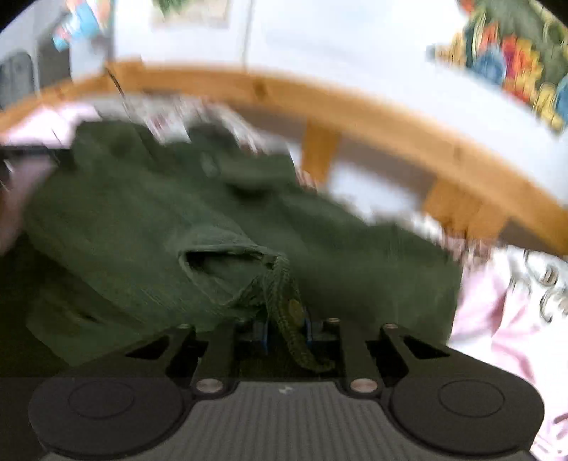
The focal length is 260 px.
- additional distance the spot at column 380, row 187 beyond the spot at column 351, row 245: 5 inches
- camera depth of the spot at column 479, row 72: 9 inches
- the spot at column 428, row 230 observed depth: 12 inches
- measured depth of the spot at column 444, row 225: 13 inches
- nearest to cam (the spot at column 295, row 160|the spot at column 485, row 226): the spot at column 485, row 226
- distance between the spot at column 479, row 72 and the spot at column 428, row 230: 10 inches
